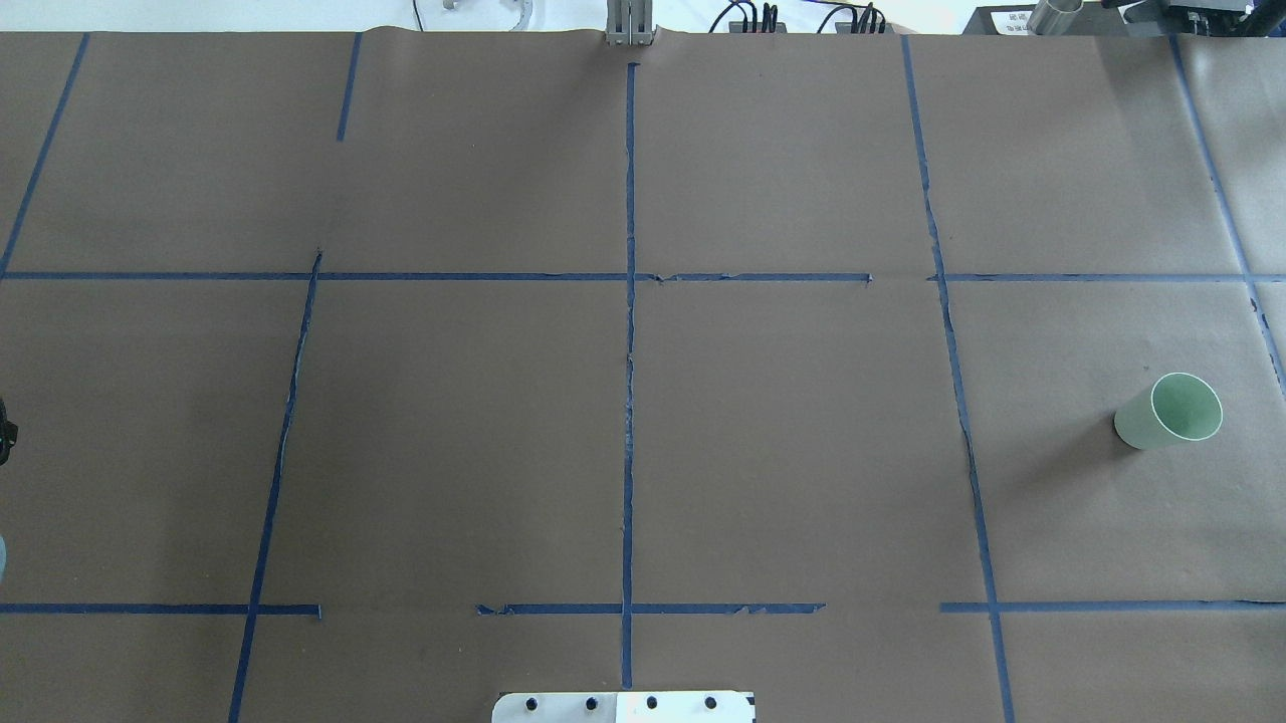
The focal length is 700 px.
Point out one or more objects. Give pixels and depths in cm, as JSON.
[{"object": "grey aluminium frame post", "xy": [628, 22], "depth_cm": 99.4}, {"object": "metal cup", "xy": [1050, 17], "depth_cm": 107.6}]
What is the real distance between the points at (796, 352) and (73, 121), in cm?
103.7
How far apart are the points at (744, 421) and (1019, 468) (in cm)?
32.0
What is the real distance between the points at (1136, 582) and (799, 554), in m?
0.368
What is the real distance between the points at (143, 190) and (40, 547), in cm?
46.3
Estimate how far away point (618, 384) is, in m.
0.845
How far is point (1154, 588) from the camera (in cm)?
76.5
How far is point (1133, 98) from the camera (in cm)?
99.2
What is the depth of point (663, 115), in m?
0.984
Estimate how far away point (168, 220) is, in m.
0.923
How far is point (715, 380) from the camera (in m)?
0.850
